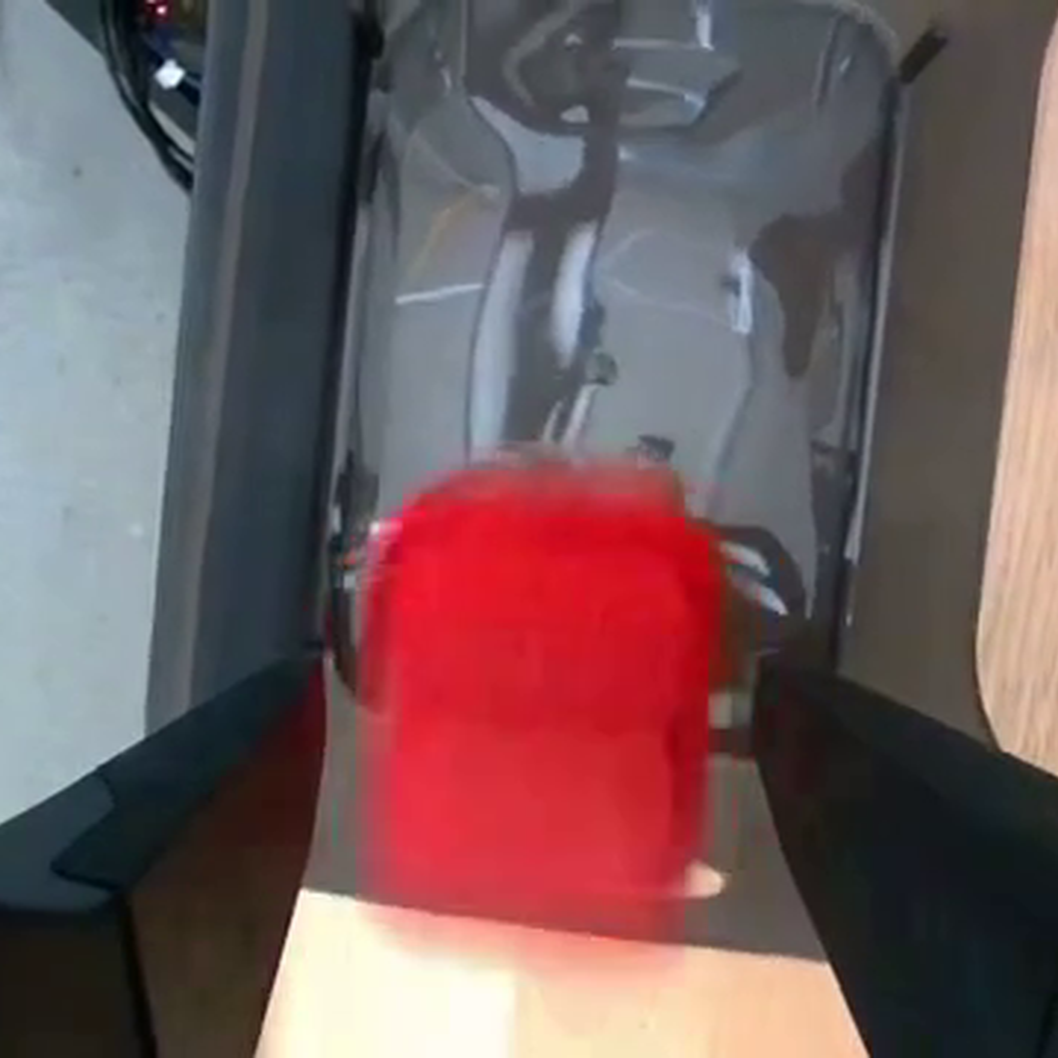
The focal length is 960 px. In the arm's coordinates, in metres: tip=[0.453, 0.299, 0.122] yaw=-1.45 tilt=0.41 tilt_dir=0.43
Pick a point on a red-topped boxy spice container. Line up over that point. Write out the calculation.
Red-topped boxy spice container: at (545, 700)
Spot straight below the gripper: (555, 675)
Gap right in the picture ~ -0.001 m
Gap up in the picture ~ -0.004 m
Picture right, in the arm's axes = (cos(yaw), sin(yaw)) = (cos(-1.45), sin(-1.45)) = (0.121, -0.993)
Picture up, in the arm's axes = (-sin(yaw), cos(yaw)) = (0.993, 0.121)
Move = gap right * picture right + gap up * picture up = -0.001 * (0.121, -0.993) + (-0.004) * (0.993, 0.121) = (-0.004, 0.001) m
Target = tip + move = (0.453, 0.299) + (-0.004, 0.001) = (0.449, 0.300) m
Distance to move = sqrt((-0.004)**2 + 0.001**2) = 0.004 m
Lined up to begin with (within 0.02 m)? 0.004 < 0.02, so yes
